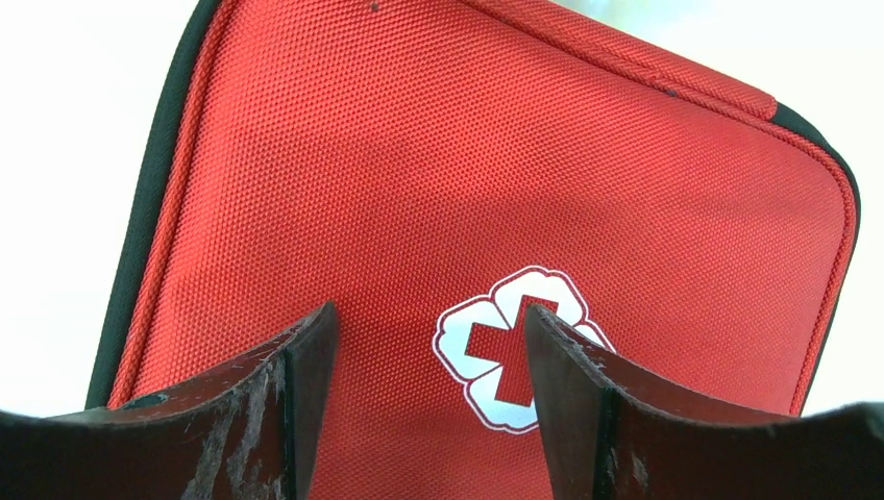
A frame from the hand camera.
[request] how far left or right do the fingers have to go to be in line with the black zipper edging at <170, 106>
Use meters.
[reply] 0.074 m to the left
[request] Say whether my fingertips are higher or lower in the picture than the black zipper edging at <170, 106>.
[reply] lower
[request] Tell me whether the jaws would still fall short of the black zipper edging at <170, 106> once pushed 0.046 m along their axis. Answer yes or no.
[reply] no
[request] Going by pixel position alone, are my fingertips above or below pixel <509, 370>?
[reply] above
